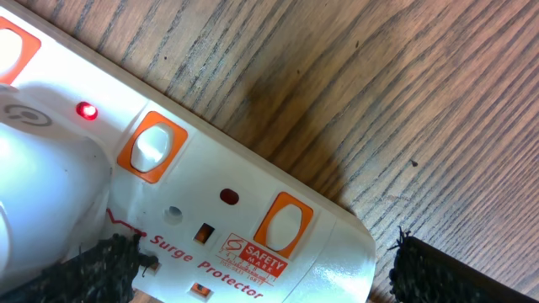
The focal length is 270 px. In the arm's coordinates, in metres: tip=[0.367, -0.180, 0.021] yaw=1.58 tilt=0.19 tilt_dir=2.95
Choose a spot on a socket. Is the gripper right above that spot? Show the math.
Socket: at (211, 211)
Spot straight below the gripper: (266, 239)
Error right in the picture ≈ -0.020 m
Error up in the picture ≈ 0.011 m
Picture right, in the arm's axes = (cos(yaw), sin(yaw)) = (cos(1.58), sin(1.58)) = (-0.009, 1.000)
Picture up, in the arm's axes = (-sin(yaw), cos(yaw)) = (-1.000, -0.009)
Move = error right × picture right + error up × picture up = -0.020 × (-0.009, 1.000) + 0.011 × (-1.000, -0.009) = (-0.011, -0.020) m
Target = tip + move = (0.367, -0.180) + (-0.011, -0.020) = (0.356, -0.200) m
Length of the move = √((-0.011)² + (-0.020)²) = 0.023 m
Lined up (within 0.02 m)? 0.023 ≥ 0.02, so no
